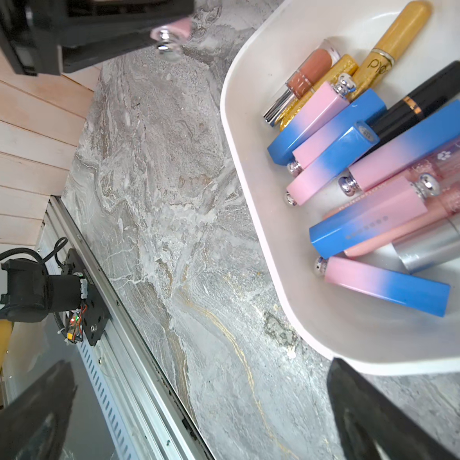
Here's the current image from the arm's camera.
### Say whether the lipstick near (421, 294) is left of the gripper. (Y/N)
N

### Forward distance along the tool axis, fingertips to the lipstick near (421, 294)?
Approx. 2.8 inches.

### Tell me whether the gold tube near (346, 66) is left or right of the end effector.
Easy: right.

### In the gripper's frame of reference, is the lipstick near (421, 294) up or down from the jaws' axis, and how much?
It's 0.9 inches down in the gripper's frame.

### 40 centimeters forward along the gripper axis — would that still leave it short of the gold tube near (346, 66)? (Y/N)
N

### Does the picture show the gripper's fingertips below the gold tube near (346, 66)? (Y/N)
Y.

